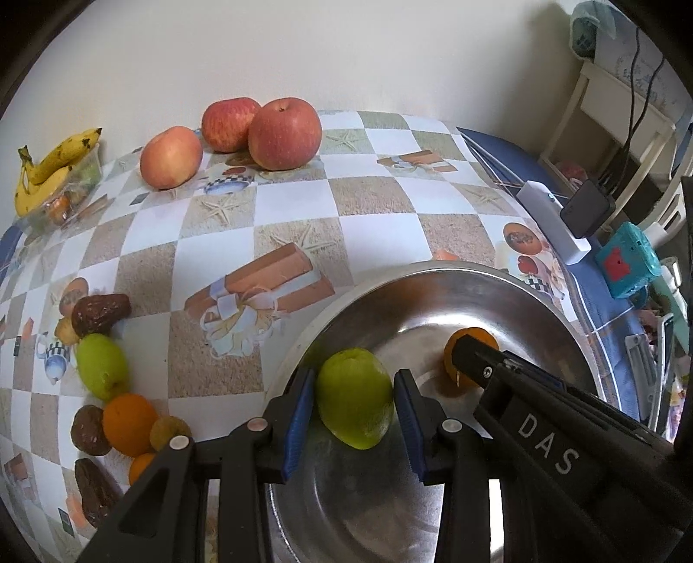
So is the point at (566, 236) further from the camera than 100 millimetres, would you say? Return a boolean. true
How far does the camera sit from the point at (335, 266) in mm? 181 millimetres
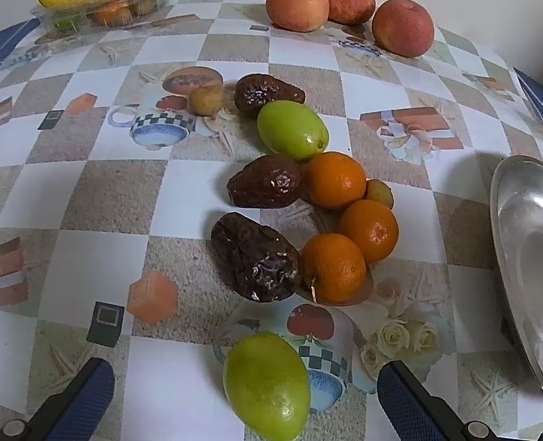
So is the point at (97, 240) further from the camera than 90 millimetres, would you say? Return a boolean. true
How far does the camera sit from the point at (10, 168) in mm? 199 millimetres
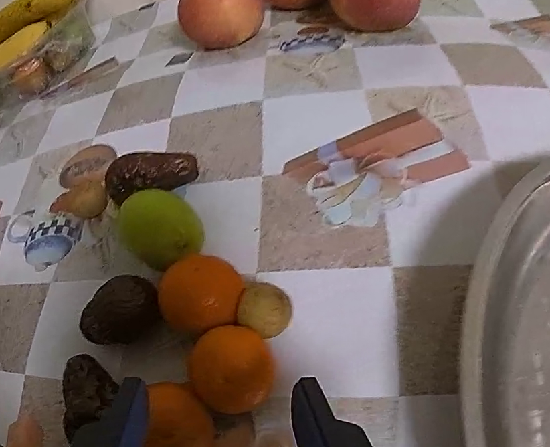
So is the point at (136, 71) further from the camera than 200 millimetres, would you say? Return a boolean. true
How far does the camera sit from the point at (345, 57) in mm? 279 millimetres
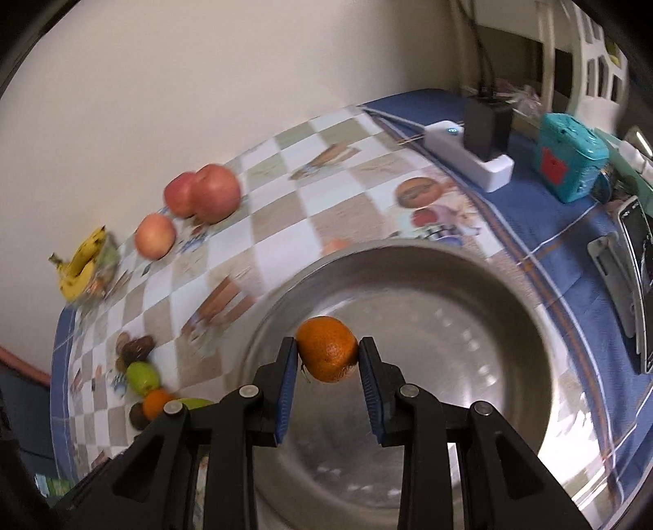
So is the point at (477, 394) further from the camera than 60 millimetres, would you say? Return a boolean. true
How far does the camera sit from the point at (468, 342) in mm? 159 millimetres
